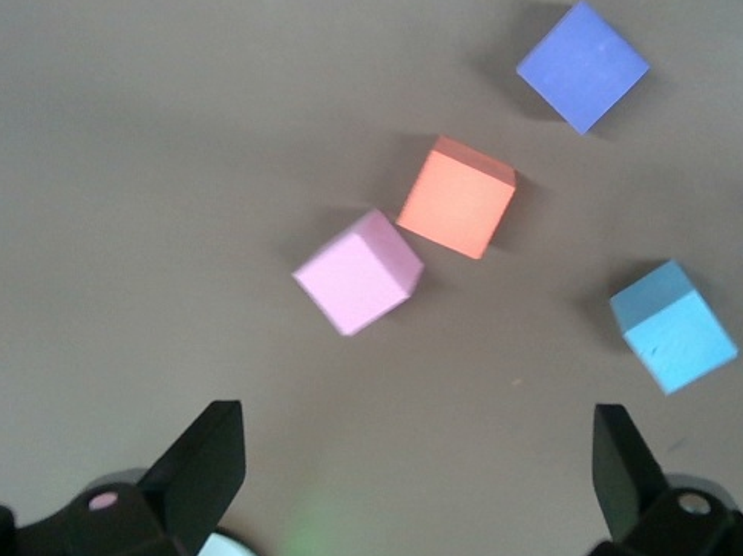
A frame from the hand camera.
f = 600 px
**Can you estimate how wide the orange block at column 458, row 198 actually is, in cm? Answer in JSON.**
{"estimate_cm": 6.3}

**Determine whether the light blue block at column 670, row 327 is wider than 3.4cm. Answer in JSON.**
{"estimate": true}

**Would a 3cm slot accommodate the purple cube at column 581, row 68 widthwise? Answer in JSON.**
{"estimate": false}

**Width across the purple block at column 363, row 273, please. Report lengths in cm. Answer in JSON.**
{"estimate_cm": 8.0}

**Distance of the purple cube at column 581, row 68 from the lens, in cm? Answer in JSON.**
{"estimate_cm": 37.8}

